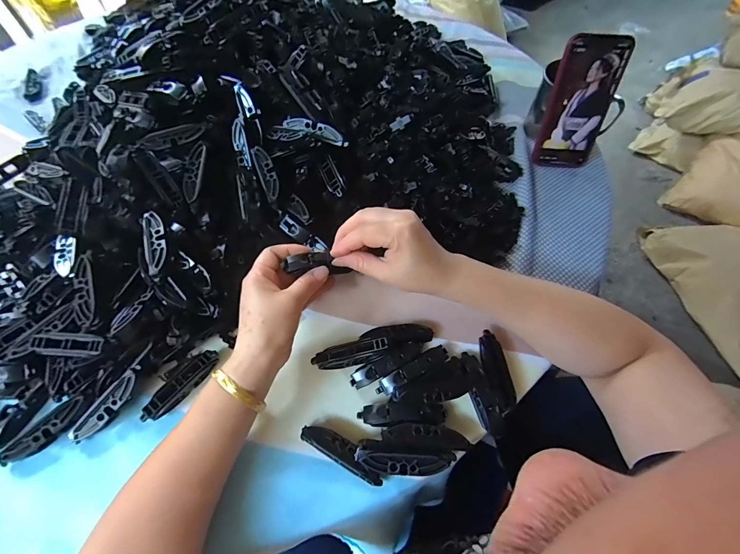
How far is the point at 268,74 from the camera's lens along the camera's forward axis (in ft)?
1.318

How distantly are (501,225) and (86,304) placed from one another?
1.467ft

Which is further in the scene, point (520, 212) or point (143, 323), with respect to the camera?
point (520, 212)

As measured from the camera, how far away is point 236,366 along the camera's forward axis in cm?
28.0

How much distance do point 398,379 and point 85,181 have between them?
0.382m

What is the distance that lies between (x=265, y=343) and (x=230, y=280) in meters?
0.123

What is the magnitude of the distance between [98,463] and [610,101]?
708 mm

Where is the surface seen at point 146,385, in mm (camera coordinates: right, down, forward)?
(-220, 107, 344)

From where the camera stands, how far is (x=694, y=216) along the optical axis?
1627 mm

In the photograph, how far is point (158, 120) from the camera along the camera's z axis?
39.1cm

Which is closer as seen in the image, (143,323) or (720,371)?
(143,323)

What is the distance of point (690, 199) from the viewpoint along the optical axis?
157.1 centimetres

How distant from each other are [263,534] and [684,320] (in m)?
1.550

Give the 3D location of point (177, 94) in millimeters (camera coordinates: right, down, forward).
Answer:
(-214, -202, 387)

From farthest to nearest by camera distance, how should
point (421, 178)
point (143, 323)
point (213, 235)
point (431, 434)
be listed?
point (421, 178) → point (213, 235) → point (143, 323) → point (431, 434)

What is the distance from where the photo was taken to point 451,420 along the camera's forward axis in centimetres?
32.8

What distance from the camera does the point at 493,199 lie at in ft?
1.497

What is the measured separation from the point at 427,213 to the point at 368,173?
0.087m

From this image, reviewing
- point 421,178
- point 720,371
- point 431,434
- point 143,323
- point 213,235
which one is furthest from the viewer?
point 720,371

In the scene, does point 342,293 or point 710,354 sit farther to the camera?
point 710,354

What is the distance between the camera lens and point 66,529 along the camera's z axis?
288 mm

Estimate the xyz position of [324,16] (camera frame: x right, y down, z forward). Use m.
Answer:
(-0.060, -0.342, 0.458)

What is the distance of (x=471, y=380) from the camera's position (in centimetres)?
33.7
